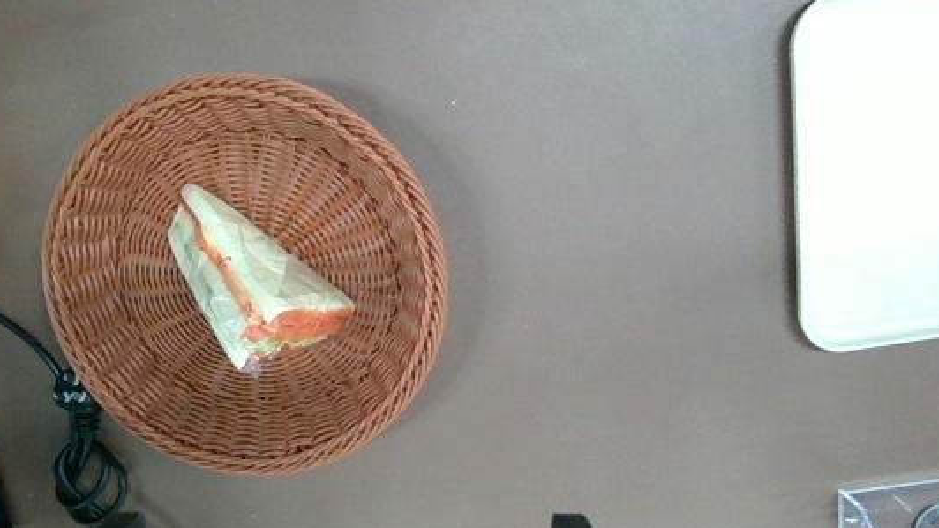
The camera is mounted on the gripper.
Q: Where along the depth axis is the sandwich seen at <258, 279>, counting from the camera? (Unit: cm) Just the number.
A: 43.8
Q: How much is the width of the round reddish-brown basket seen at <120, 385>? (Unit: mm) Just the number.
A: 290
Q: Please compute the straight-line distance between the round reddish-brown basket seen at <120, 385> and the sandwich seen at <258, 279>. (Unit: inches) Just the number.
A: 6.7
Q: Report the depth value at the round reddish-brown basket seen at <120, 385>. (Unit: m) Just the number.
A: 0.524
